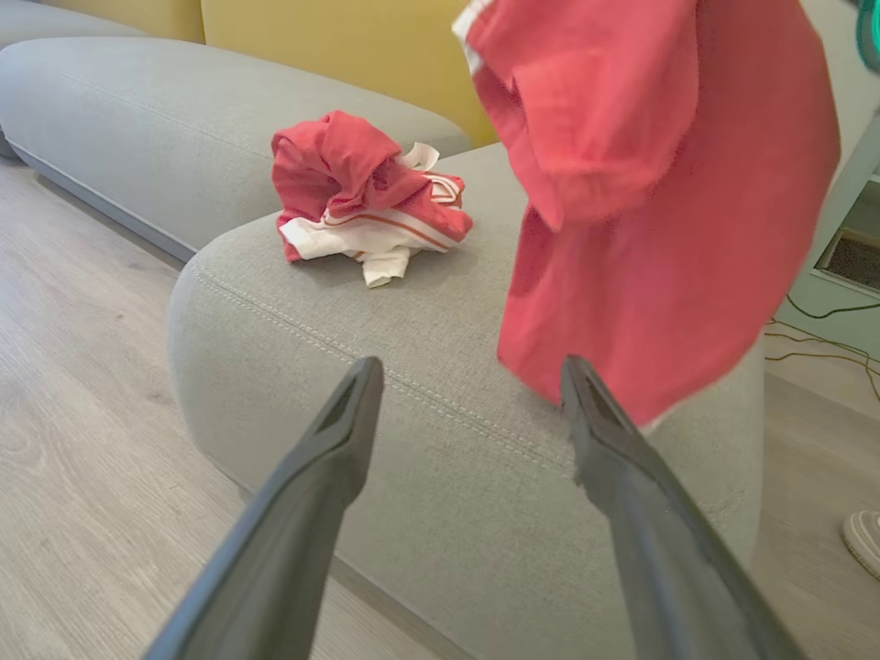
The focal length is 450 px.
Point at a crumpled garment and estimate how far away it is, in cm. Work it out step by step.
Location: (362, 197)
Edge pixels: (272, 172), (466, 234)
Size in the image = sqrt((466 - 272)^2 + (234 - 172)^2) = 204 px
Actual size ≈ 16.7 cm
Distance = focal length * actual size / size in the image = 450 * 16.7 / 204 = 36.8 cm
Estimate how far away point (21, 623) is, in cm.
42.4
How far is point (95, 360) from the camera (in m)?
0.72
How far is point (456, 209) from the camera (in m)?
0.41
